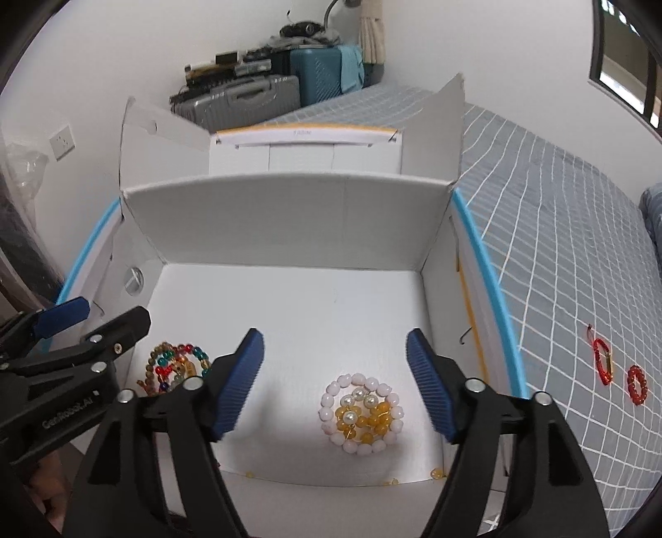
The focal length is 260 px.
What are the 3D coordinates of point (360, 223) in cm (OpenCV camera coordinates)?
(2.0, -4.2, 23.1)

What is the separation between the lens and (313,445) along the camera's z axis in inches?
6.83

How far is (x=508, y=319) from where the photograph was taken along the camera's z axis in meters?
0.121

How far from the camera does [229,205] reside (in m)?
0.215

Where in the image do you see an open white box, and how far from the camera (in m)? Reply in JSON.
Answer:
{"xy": [289, 214], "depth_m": 0.225}

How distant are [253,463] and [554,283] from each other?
1.488 feet

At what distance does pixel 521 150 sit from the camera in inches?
25.74

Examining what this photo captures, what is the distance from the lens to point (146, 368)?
19.5cm

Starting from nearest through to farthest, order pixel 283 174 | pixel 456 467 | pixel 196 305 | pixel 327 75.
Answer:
pixel 456 467, pixel 283 174, pixel 196 305, pixel 327 75

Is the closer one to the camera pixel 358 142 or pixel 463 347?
pixel 463 347

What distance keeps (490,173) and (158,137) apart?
0.690 metres

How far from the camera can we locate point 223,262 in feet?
0.922

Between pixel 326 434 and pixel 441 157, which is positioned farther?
pixel 441 157

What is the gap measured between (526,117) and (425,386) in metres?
1.210

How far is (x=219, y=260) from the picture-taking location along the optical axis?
278 mm

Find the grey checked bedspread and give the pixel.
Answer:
[558,248]

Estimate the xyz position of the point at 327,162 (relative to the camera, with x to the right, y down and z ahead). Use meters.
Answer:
(-0.018, -0.181, 0.401)

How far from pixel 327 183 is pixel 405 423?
0.699 feet

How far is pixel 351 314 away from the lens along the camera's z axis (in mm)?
252
